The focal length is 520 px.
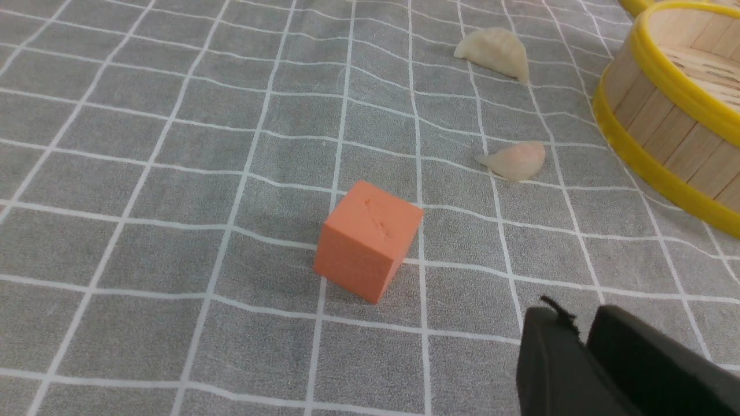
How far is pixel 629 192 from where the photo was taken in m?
0.335

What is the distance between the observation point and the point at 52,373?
7.57 inches

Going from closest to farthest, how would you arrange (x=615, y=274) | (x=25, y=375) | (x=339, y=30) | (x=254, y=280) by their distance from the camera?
(x=25, y=375) → (x=254, y=280) → (x=615, y=274) → (x=339, y=30)

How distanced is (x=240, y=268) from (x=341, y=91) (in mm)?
159

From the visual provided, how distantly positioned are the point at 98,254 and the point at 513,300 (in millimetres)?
194

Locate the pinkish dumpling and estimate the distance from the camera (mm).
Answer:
(515, 160), 336 mm

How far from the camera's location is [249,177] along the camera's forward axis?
0.280 meters

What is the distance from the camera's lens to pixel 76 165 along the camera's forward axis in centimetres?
26.2

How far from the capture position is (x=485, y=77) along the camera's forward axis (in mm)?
403

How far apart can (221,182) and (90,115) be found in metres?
0.086

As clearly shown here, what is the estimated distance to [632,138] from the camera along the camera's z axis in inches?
14.00

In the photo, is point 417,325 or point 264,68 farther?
point 264,68

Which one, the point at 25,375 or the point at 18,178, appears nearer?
the point at 25,375

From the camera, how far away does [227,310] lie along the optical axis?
8.82 inches

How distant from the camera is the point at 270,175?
0.284 m

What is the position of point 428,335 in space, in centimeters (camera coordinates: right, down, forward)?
(2.5, 5.5, 23.6)

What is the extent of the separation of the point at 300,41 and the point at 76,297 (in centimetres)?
24.3

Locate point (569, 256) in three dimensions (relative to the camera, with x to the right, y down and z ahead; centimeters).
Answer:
(10.9, 2.3, 29.0)
